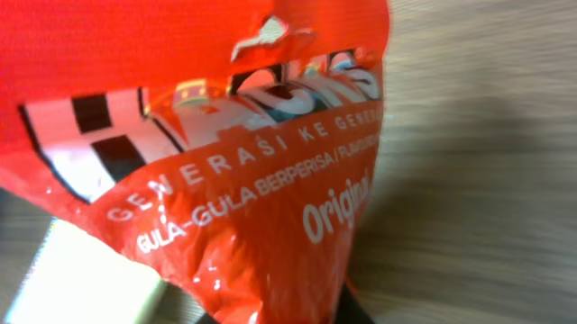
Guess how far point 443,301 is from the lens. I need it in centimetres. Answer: 12 centimetres or so.
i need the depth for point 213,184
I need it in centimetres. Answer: It's roughly 6 centimetres from the lens.
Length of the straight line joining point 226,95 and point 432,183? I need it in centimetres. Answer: Roughly 10 centimetres in a straight line.
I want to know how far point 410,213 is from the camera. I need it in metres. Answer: Maybe 0.14 metres.
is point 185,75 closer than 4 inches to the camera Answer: Yes
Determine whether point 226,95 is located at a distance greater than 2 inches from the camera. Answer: Yes
